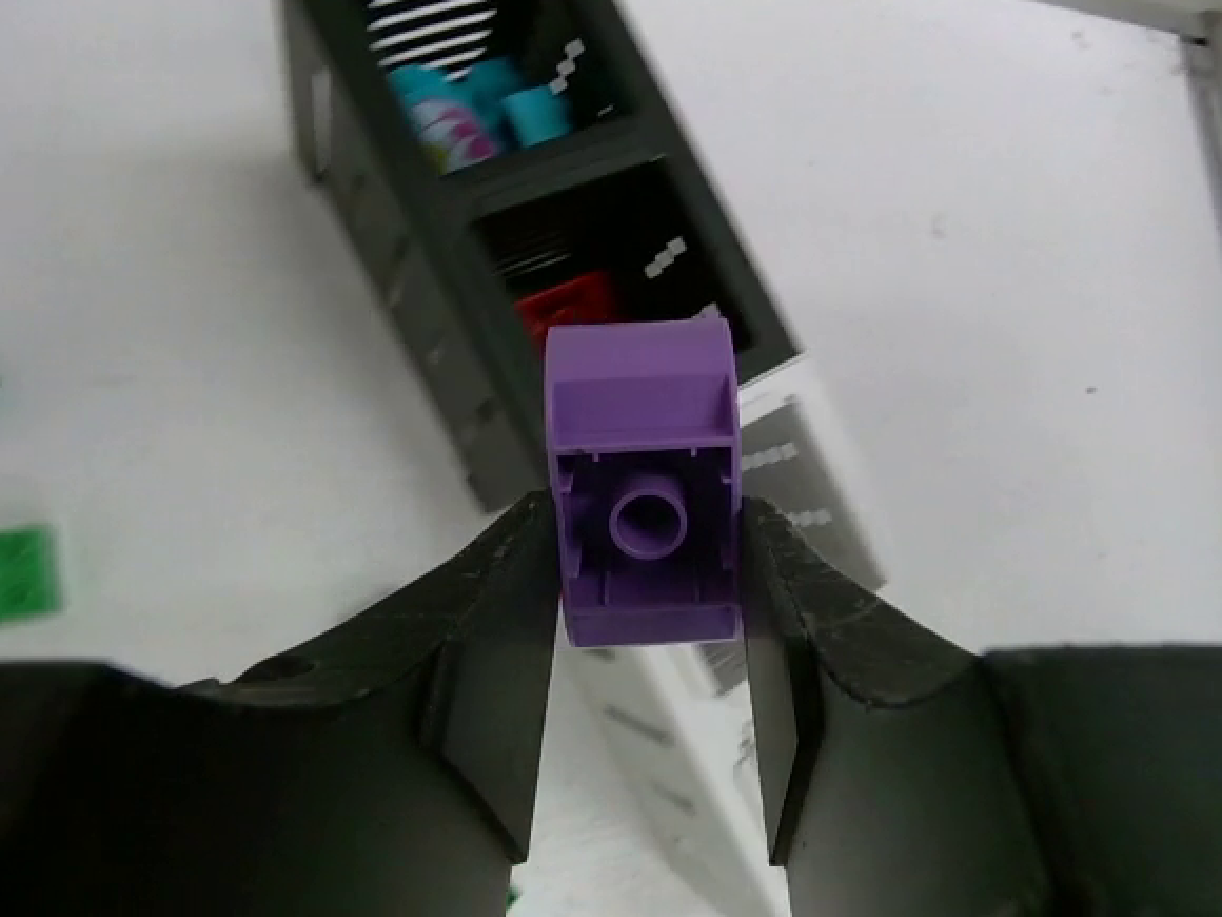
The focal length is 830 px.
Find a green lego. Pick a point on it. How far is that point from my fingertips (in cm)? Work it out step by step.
Where the fingertips would meet: at (647, 512), depth ~ 14.9 cm
Green lego: at (30, 591), depth ~ 28.9 cm
Forward = object depth - fingertip depth = 28.9 - 14.9 = 14.0 cm
Right of the fingertips ~ -22.5 cm
Down from the fingertips ~ 4.4 cm
Straight-line distance = sqrt(forward**2 + right**2 + down**2) = sqrt(14.0**2 + (-22.5)**2 + 4.4**2) = 26.9 cm
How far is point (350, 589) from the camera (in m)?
0.347
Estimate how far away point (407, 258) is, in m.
0.279
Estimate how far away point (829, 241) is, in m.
0.472
